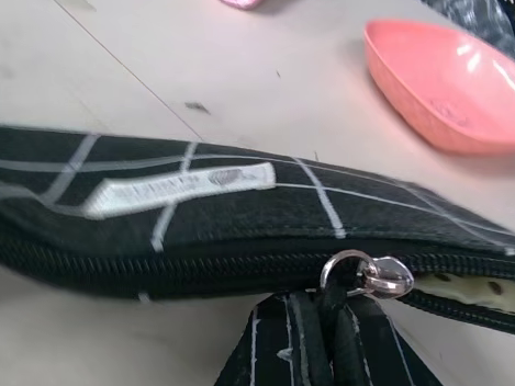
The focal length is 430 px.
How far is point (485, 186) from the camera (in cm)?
27.0
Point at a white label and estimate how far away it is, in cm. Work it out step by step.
Position in the image: (116, 196)
Edges: (86, 202), (273, 171)
Span in pixels = sqrt((273 - 86)**2 + (202 - 171)**2) = 190 px
Actual span ~ 4.8 cm
Depth = focal length * actual span / span in pixels = 430 * 4.8 / 190 = 10.9 cm
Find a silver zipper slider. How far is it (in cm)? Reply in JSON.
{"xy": [385, 279], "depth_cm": 8.7}
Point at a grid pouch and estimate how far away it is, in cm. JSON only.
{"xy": [88, 213], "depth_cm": 9.5}
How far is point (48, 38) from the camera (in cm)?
24.0
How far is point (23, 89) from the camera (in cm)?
20.7
